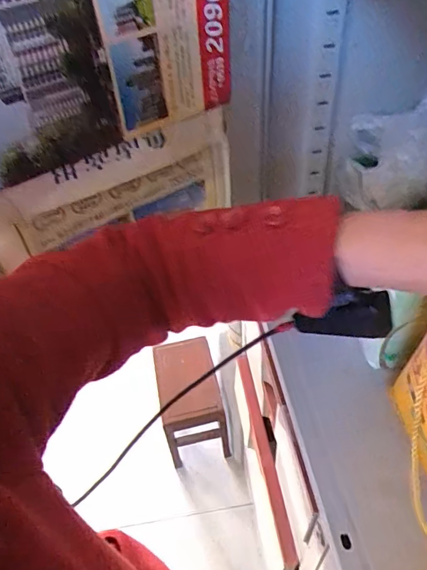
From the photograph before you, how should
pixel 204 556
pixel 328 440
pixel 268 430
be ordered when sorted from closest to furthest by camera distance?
pixel 328 440
pixel 268 430
pixel 204 556

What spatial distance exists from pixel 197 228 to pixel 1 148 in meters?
0.186

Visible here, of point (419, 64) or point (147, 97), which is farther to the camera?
point (419, 64)

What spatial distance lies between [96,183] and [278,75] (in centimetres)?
24.8

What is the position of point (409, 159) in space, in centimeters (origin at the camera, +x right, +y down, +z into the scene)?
(22.7, -14.5, 50.1)

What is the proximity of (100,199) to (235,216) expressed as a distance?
0.203 metres

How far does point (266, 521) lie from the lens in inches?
52.75

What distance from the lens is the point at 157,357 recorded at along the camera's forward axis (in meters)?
1.453

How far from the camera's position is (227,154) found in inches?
21.18

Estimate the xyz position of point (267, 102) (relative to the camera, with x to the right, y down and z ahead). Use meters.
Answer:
(0.064, -0.217, 0.516)

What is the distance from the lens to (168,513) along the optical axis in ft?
4.531

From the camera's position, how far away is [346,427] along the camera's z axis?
1.672 feet

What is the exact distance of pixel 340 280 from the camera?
0.296 m

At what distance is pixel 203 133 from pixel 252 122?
6.9cm

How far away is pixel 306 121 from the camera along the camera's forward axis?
0.580 m

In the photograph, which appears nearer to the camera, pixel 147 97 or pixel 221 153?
pixel 147 97

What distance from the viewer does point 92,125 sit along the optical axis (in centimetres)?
40.3

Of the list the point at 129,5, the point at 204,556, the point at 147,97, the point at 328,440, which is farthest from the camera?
the point at 204,556

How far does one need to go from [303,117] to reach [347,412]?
37.8 centimetres

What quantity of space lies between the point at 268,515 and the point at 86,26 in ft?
4.554

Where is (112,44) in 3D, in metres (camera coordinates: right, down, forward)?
(-0.088, -0.210, 0.378)

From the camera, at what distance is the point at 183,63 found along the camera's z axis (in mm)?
421

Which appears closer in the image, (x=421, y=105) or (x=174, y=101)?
(x=174, y=101)
